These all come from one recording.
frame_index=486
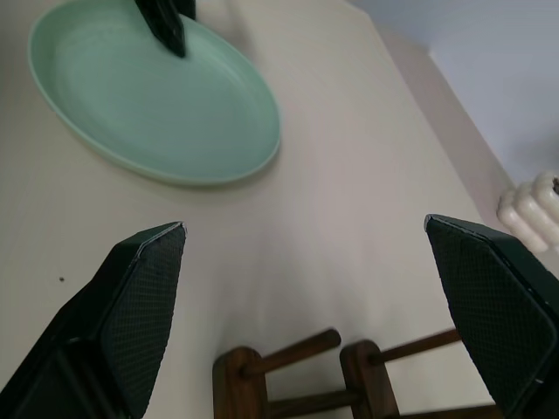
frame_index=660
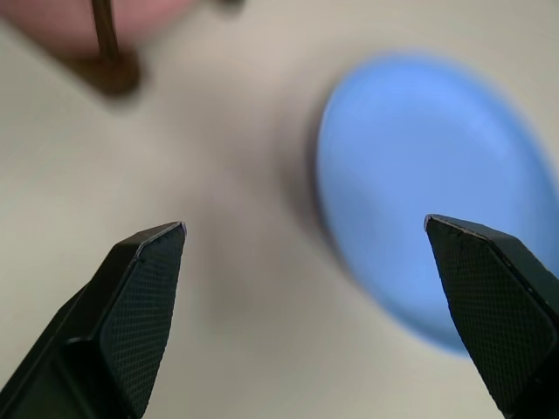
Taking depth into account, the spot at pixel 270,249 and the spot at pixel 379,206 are 73 millimeters apart.
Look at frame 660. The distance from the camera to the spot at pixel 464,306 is 83 millimeters.
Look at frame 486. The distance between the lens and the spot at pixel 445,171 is 510 millimeters.
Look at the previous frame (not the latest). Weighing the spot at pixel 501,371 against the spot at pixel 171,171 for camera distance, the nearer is the spot at pixel 501,371.
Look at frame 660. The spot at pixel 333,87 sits 234 millimeters from the camera.
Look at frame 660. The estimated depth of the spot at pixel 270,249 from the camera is 183 millimeters.
